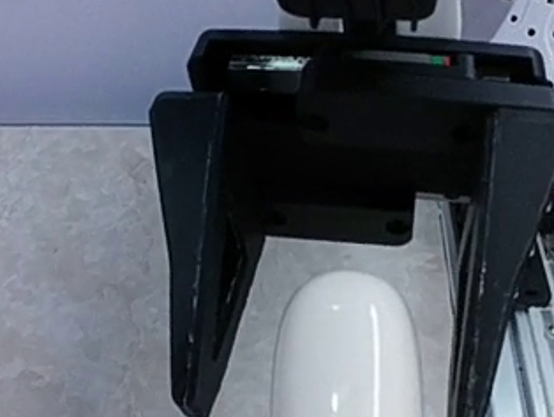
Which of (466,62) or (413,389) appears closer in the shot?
(413,389)

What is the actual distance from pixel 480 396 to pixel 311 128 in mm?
83

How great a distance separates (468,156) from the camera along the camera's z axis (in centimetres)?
16.4

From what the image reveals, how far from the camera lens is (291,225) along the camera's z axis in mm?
197

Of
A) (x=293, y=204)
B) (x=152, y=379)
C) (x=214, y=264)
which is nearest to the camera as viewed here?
(x=214, y=264)

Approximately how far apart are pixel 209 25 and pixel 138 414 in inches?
16.61

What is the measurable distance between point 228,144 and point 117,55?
0.583m

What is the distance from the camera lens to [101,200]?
57.3cm

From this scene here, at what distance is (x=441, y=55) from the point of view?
0.527ft

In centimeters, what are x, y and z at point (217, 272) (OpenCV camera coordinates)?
(-1.4, 1.6, 15.0)

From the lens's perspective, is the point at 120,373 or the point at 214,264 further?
the point at 120,373

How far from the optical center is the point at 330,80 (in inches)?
6.20

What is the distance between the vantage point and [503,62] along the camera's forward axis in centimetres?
15.9

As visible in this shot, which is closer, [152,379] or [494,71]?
[494,71]

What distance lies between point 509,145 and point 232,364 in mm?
333

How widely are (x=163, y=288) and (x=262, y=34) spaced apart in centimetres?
34.9

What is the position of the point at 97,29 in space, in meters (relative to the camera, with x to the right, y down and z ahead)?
(-0.206, -0.201, 0.671)

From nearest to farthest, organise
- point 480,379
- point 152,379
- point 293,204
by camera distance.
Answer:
point 480,379 < point 293,204 < point 152,379

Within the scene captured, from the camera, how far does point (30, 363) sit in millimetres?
438

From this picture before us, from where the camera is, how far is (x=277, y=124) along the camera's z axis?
0.569 feet

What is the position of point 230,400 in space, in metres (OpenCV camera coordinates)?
(-0.033, 0.131, 0.414)

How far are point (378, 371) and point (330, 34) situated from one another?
0.363 ft

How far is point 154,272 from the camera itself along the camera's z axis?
50.4cm
